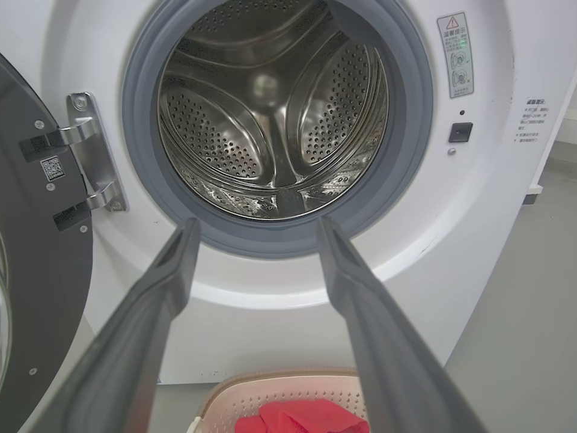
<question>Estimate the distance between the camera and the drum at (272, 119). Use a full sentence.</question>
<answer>From the lens, the drum at (272, 119) is about 68.9 centimeters away.</answer>
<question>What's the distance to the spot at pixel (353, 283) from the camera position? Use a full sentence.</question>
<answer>The z-distance from the camera to the spot at pixel (353, 283) is 7.8 centimeters.</answer>
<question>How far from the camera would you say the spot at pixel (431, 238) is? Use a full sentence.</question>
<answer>The distance from the camera to the spot at pixel (431, 238) is 40.8 centimeters.</answer>
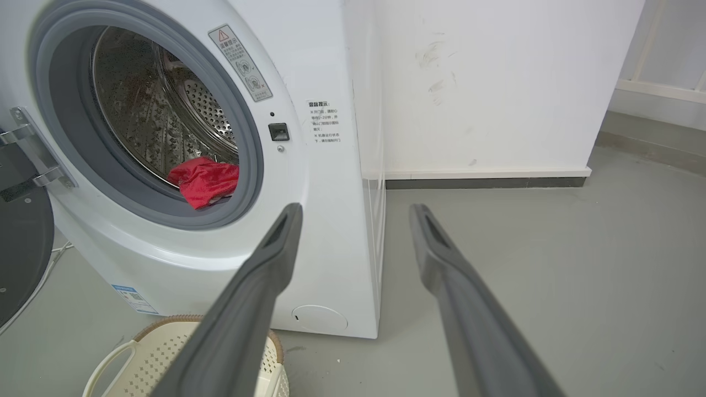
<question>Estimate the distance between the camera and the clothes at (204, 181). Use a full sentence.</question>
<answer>From the lens, the clothes at (204, 181) are about 49.2 centimeters away.</answer>
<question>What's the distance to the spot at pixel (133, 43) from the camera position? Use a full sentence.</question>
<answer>The z-distance from the camera to the spot at pixel (133, 43) is 51.8 centimeters.</answer>
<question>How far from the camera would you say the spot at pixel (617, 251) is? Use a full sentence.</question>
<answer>The distance from the camera to the spot at pixel (617, 251) is 68.0 centimeters.</answer>
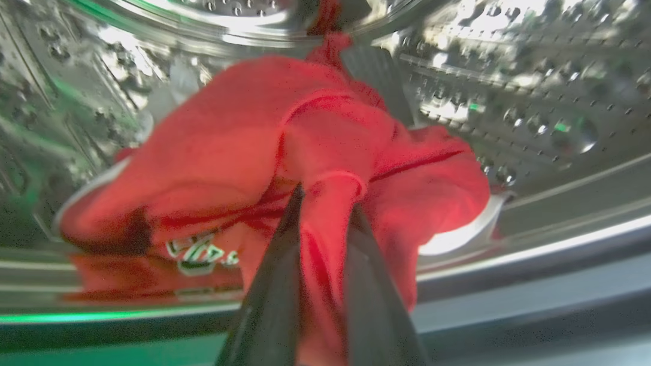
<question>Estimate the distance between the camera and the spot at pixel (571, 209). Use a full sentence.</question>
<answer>From the lens, the spot at pixel (571, 209) is about 12.9 centimeters away.</answer>
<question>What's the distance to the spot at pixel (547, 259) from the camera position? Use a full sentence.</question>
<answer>The z-distance from the camera to the spot at pixel (547, 259) is 12.1 centimeters.</answer>
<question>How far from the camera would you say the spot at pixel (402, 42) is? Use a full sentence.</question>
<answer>The distance from the camera to the spot at pixel (402, 42) is 33.6 centimeters.</answer>
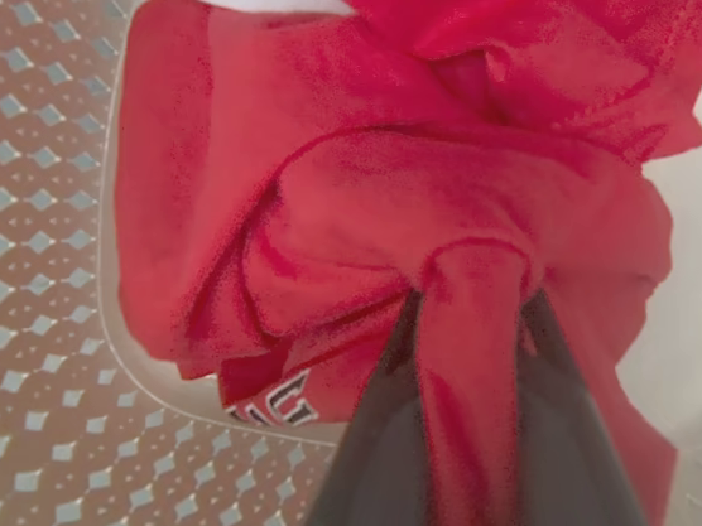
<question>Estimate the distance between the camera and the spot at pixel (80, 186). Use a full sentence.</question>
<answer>From the lens, the spot at pixel (80, 186) is about 22.0 centimeters away.</answer>
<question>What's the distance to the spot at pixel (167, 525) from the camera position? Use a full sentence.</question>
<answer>The z-distance from the camera to the spot at pixel (167, 525) is 19.6 centimeters.</answer>
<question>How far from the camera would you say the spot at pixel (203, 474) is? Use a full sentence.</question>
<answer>The distance from the camera to the spot at pixel (203, 474) is 21.5 centimeters.</answer>
